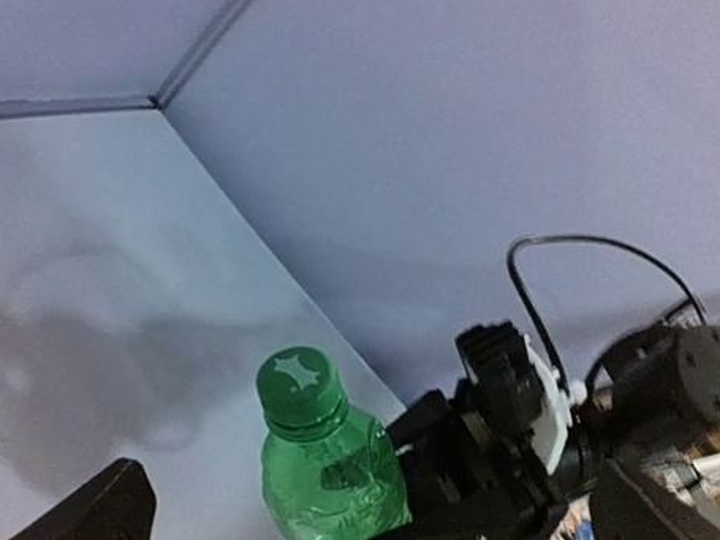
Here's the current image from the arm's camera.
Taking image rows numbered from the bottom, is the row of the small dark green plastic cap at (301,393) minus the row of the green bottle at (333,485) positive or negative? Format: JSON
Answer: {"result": "positive"}
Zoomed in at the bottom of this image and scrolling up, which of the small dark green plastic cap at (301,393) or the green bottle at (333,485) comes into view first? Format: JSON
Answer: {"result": "the green bottle"}
